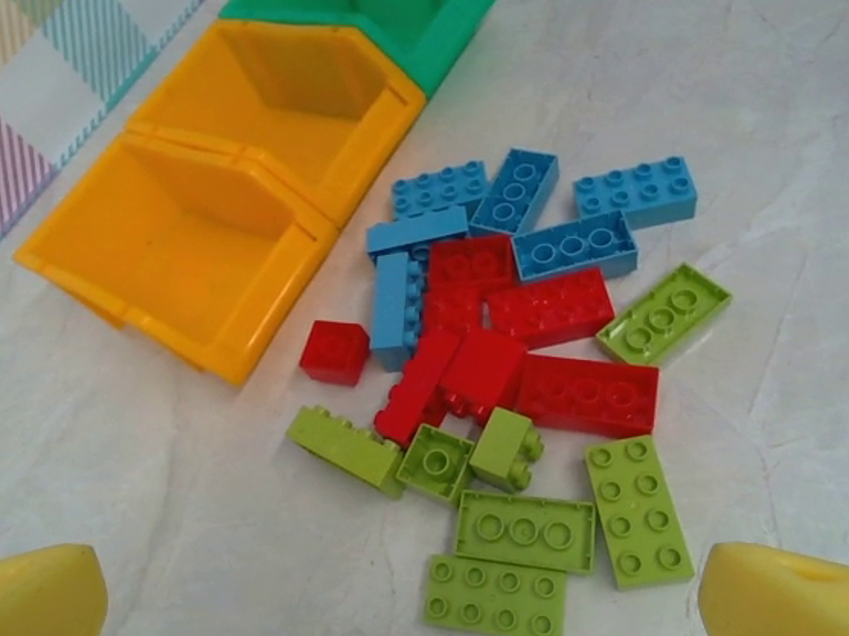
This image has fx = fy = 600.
Relative to the lime green lego @ (640, 523), the blue brick @ (654, 194) is, in the camera's directions, 3.7 cm to the right, 16.3 cm up and 7.2 cm forward.
Vertical direction in the photo, the lime green lego @ (640, 523) to the red lego @ (596, 397): up.
Horizontal centring requires the red lego @ (596, 397) to move toward the left.
